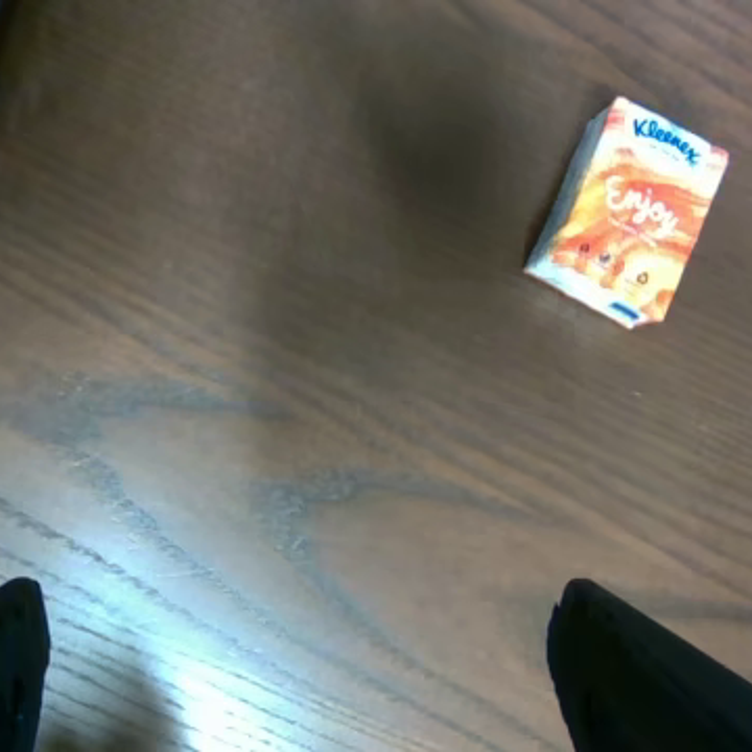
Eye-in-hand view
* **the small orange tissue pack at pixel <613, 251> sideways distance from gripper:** Right: 11.7 cm.
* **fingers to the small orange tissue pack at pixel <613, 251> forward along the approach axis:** 17.3 cm.
